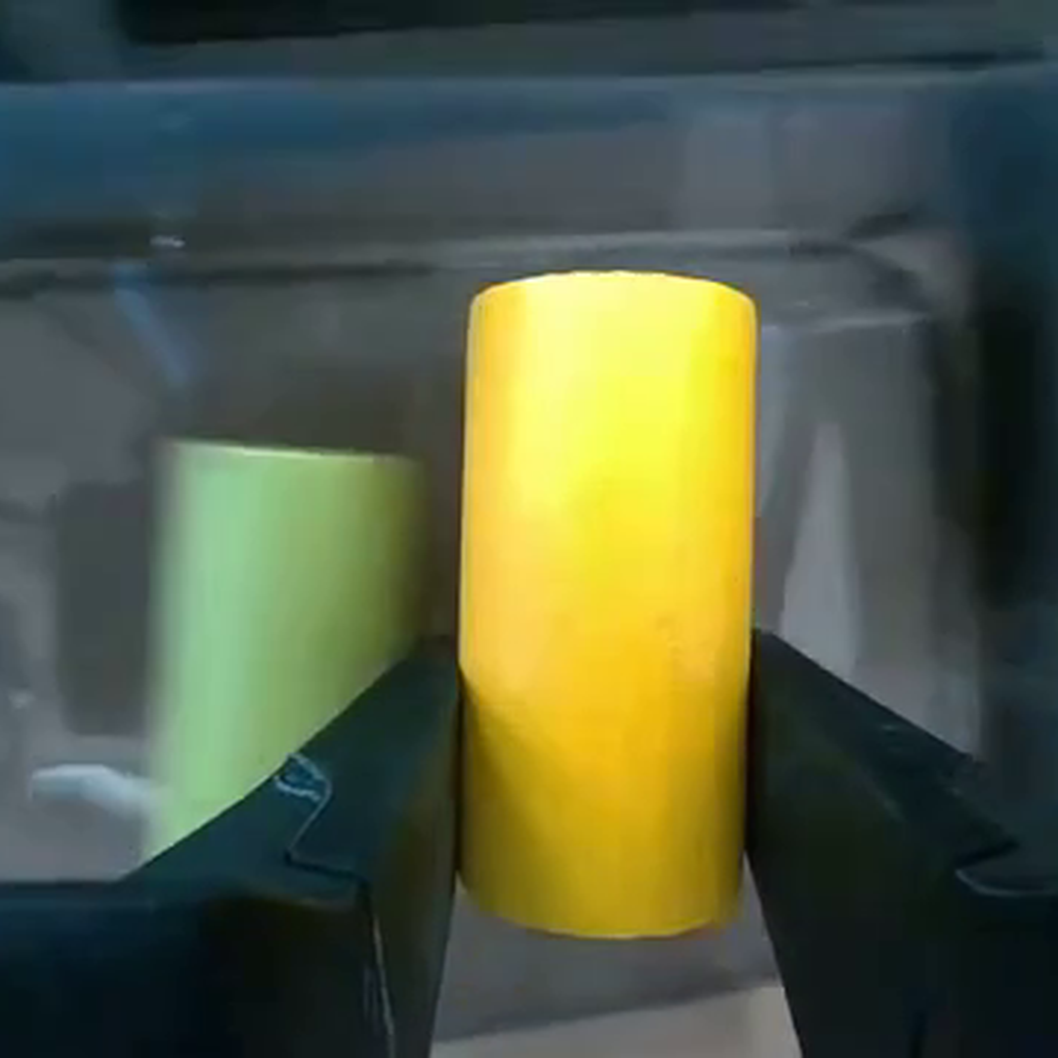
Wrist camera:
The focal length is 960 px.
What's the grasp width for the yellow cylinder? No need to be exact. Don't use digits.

One inch.

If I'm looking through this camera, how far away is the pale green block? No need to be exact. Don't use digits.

Four inches.

